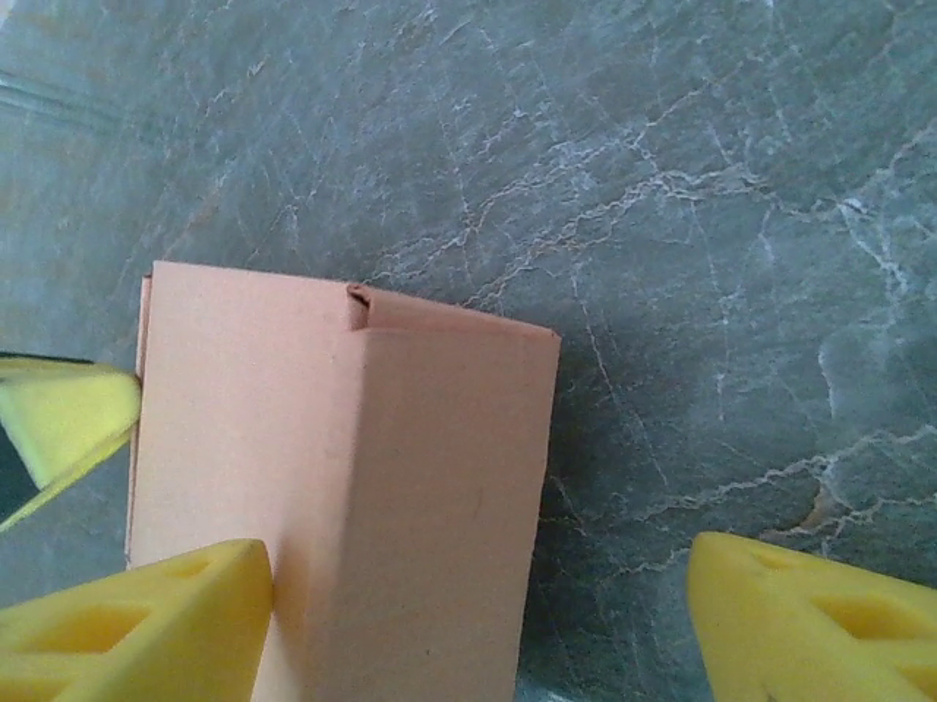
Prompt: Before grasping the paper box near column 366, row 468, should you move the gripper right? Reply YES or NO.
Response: NO

